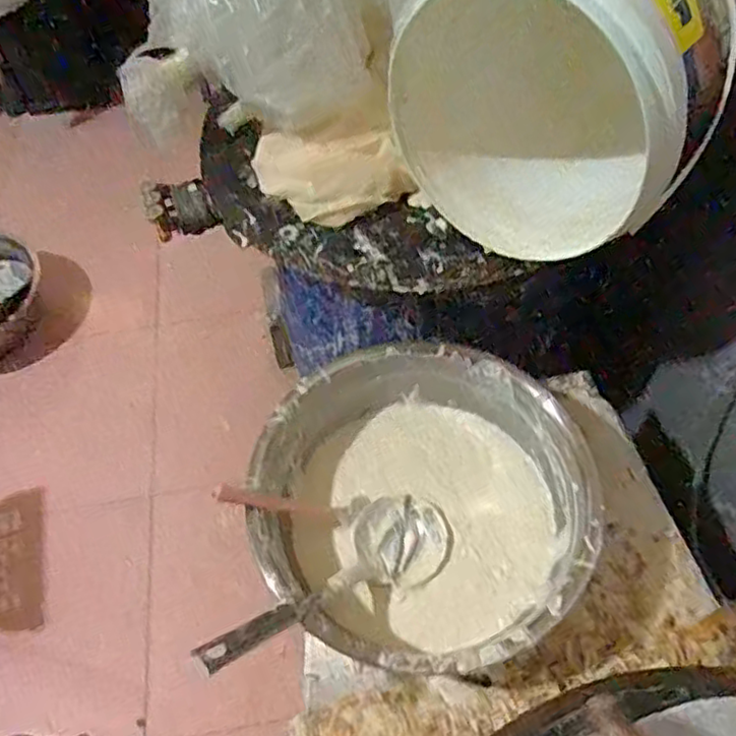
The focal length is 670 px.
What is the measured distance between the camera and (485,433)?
0.895 metres

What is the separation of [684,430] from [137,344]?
1.364 metres

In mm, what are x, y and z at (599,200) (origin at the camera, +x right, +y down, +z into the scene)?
(272, -196, 791)

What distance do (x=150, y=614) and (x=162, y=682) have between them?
5.95 inches

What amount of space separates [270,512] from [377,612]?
0.551 feet

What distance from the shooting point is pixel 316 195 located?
877 millimetres

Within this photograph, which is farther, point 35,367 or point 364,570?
point 35,367

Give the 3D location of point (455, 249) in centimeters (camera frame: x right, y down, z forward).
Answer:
(10.8, -14.5, 82.3)

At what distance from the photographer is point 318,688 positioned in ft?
2.470

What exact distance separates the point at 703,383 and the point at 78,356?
1546 millimetres

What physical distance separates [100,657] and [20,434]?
0.691 metres

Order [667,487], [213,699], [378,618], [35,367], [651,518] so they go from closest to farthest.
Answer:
1. [378,618]
2. [651,518]
3. [667,487]
4. [213,699]
5. [35,367]

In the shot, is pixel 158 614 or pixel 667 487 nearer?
pixel 667 487

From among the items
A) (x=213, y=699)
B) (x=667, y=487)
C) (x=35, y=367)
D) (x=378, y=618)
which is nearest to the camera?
(x=378, y=618)

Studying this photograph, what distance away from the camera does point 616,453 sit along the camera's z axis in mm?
886

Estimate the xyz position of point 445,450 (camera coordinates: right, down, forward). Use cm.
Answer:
(10.3, 10.9, 89.0)

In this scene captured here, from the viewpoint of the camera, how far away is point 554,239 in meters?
0.808

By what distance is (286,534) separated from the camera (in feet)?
2.535

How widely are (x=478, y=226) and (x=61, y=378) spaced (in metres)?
1.403

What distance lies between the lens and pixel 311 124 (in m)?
0.888

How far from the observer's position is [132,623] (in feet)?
4.648

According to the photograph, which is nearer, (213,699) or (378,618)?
(378,618)

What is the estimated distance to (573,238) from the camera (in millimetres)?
791
